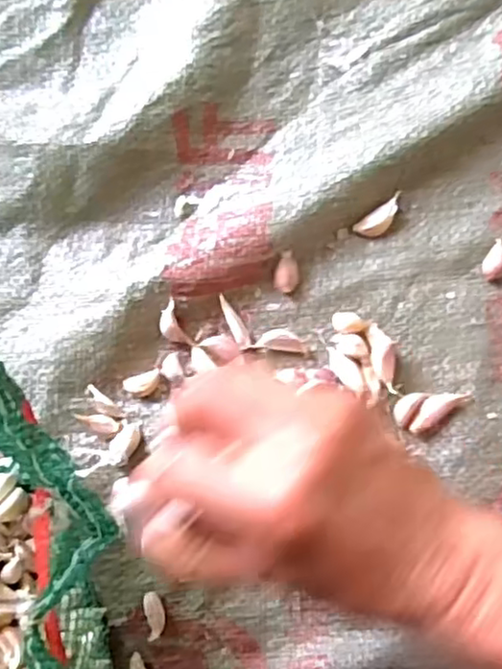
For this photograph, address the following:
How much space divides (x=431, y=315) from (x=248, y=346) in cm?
10.1

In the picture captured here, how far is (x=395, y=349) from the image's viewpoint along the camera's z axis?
372 millimetres

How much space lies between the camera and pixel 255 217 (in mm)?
367

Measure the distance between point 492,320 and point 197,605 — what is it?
8.77 inches

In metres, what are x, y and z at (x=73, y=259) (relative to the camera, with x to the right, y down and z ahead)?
(-0.101, -0.043, 0.386)

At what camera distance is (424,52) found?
385 mm

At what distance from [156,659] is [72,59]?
34.4cm

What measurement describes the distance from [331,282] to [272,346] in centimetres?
4.9

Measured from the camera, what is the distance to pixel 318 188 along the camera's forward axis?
366mm

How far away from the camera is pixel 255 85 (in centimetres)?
38.8

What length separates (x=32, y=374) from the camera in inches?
14.68

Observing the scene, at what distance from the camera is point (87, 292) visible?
375 millimetres

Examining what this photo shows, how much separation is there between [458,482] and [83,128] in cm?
27.8

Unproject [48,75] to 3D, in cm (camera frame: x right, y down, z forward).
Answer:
(-11.9, -15.2, 40.2)

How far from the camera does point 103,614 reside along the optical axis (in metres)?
0.352

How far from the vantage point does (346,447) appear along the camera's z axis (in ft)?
0.778

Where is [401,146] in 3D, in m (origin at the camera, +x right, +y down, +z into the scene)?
(0.079, -0.099, 0.364)

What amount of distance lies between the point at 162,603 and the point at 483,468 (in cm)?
18.7
